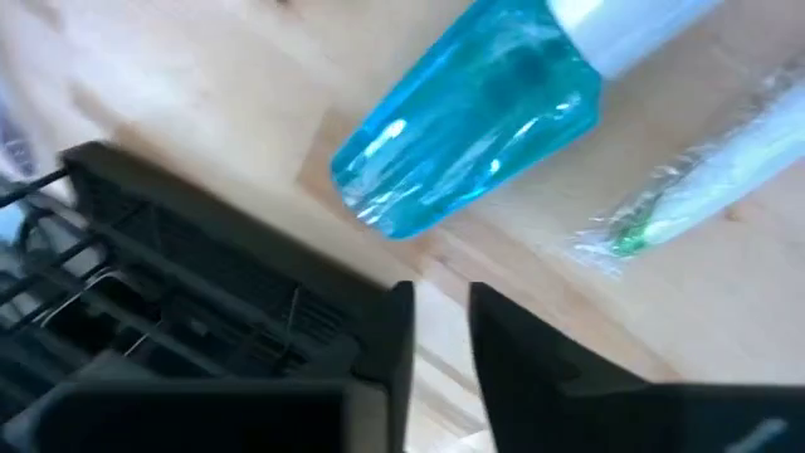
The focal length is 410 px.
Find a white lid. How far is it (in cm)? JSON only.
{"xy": [619, 29], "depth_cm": 7.3}
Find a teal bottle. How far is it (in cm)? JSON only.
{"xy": [493, 102], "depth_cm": 8.7}
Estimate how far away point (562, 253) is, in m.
0.123
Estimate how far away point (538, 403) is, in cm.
6.5
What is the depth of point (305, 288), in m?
0.158
